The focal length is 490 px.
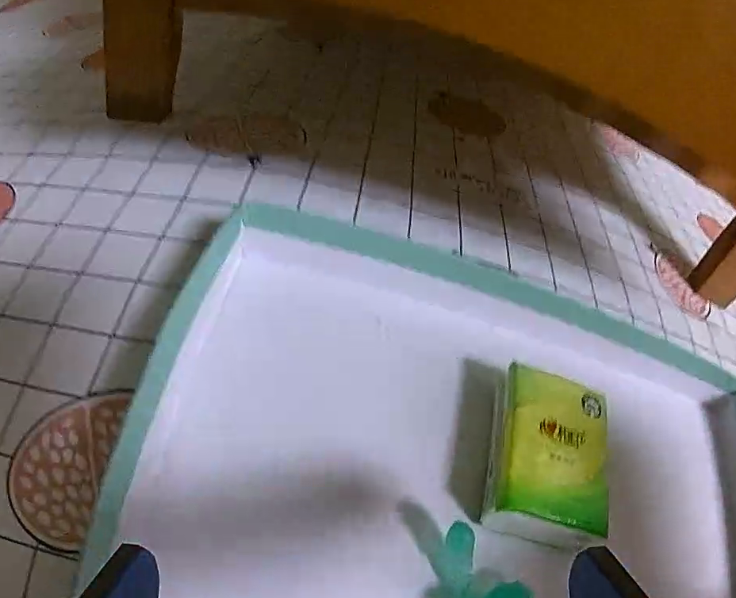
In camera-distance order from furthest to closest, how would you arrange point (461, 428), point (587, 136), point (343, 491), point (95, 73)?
1. point (587, 136)
2. point (95, 73)
3. point (461, 428)
4. point (343, 491)

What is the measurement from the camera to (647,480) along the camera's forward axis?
0.657 feet

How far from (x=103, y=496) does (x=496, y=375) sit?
0.17 metres

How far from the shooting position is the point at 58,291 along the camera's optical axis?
19.1 cm

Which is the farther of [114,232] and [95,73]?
[95,73]

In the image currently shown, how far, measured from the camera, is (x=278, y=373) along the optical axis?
0.618 ft

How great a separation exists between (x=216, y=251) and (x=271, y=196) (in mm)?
78

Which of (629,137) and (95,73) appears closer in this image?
(629,137)

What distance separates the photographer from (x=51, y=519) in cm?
13.1

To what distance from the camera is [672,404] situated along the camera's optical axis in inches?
9.38

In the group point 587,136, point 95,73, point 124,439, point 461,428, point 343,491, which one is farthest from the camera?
point 587,136

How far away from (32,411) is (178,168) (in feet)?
0.52

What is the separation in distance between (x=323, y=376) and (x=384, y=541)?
69 mm

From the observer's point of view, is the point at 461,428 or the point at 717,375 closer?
the point at 461,428

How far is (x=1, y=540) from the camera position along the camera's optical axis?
12.0cm

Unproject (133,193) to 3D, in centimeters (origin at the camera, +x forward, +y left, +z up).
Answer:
(24.0, 12.5, 6.3)

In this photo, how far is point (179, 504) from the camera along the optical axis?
0.15 metres

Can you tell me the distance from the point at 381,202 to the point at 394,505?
0.568 ft

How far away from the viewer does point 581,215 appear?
340mm

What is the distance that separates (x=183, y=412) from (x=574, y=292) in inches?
8.91

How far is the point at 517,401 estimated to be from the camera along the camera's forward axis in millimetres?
180

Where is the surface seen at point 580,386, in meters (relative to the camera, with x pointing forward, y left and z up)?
(0.190, -0.090, -0.034)

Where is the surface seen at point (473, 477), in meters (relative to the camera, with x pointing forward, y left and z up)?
(0.179, -0.042, -0.069)
